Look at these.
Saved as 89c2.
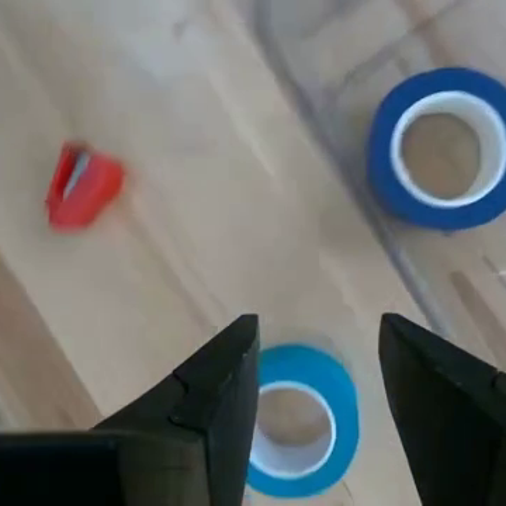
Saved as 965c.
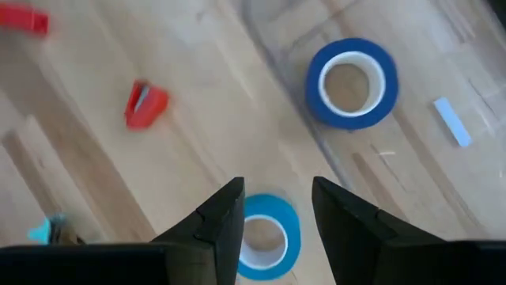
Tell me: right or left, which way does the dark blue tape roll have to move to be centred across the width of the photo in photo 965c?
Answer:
left
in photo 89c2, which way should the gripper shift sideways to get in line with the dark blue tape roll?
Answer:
right
